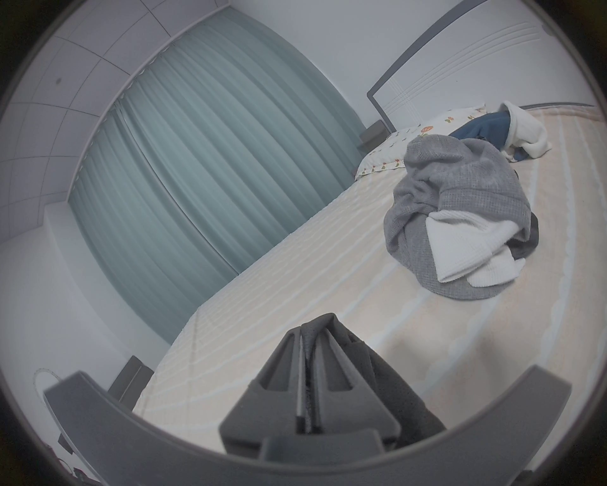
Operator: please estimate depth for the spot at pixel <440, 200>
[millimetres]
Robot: 145
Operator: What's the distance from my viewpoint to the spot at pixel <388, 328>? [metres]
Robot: 0.169
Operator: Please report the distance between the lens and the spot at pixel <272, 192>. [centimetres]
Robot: 128.1
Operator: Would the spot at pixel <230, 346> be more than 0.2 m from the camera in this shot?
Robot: yes
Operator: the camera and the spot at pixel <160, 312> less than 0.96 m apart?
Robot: no
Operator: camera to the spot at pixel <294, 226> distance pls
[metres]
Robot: 1.371
